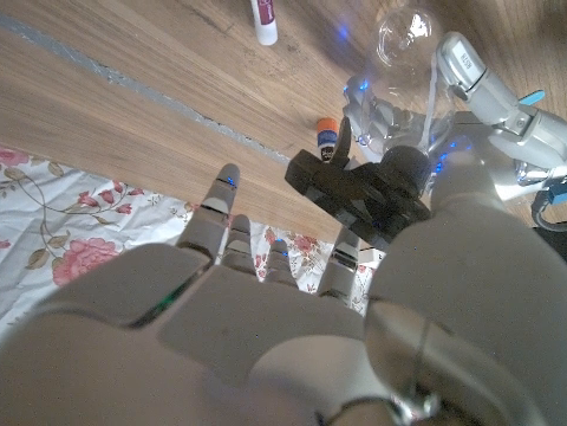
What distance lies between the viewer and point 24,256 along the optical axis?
0.436 metres

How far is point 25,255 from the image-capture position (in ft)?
1.432

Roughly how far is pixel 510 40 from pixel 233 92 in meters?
0.283

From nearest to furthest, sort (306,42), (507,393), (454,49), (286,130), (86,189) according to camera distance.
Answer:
(507,393)
(454,49)
(306,42)
(286,130)
(86,189)

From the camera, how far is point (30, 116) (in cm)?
38.1

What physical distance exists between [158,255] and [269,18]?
213mm

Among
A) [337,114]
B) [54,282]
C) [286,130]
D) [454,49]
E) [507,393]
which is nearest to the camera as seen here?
[507,393]

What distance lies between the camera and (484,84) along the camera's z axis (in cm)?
14.7

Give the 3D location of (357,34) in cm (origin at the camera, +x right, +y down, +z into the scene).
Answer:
(6.9, -14.9, 23.8)

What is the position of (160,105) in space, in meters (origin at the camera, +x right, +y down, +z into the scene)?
(-0.143, -0.117, 0.344)

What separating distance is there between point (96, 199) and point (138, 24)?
1.116 ft

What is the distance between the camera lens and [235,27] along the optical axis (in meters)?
0.248

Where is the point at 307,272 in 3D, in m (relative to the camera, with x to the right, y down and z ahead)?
(0.071, 0.153, 0.722)

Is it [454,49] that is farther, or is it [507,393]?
[454,49]

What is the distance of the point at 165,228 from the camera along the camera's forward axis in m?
0.558

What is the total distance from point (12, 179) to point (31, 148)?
0.051m

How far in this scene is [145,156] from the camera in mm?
448

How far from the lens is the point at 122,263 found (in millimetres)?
70

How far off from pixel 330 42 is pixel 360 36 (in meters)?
0.028

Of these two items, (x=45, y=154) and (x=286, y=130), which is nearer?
(x=286, y=130)

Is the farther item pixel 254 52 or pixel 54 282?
pixel 54 282

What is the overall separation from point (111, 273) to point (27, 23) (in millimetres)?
314

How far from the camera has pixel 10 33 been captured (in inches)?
10.97
